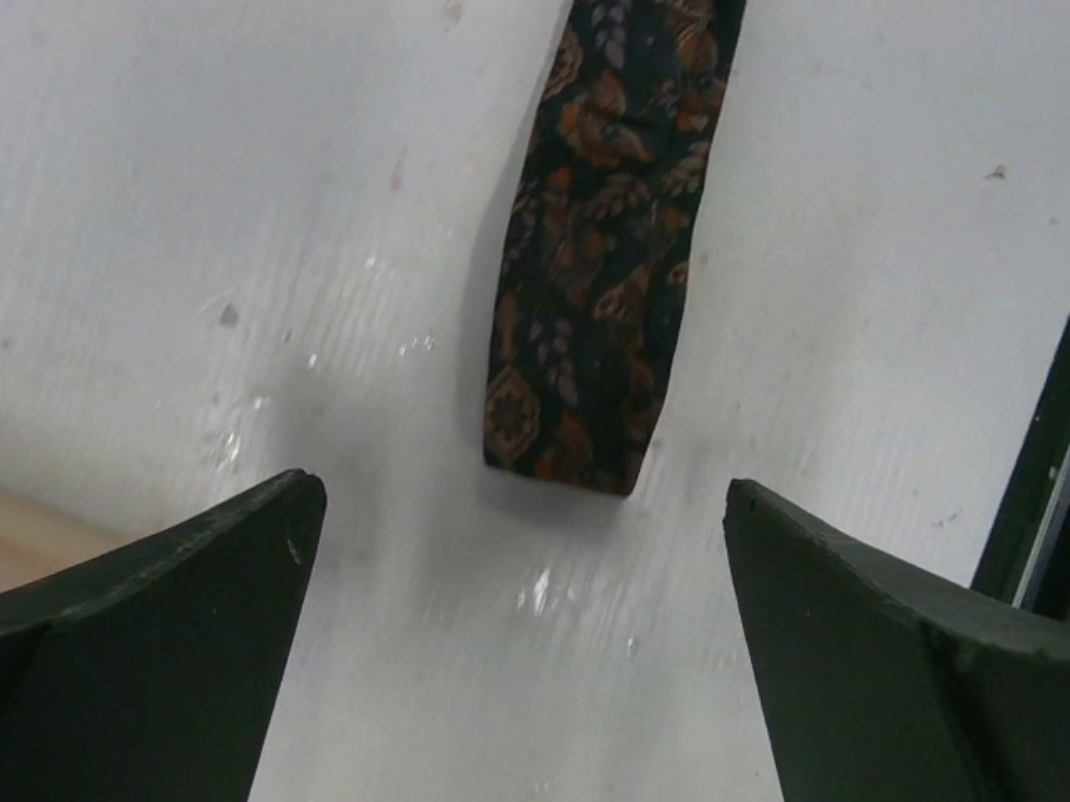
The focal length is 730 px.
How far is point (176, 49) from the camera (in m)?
0.170
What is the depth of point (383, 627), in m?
0.191
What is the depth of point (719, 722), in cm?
20.8
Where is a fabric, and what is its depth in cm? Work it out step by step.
Pixel: (594, 268)
Edge pixels: (512, 214), (689, 249)
Size in pixels = √((689 - 512)² + (249 - 214)²) = 180 px
True size ≈ 4.4 cm
Distance from the camera = focal length · true size / size in pixels = 730 · 4.4 / 180 = 17.8 cm
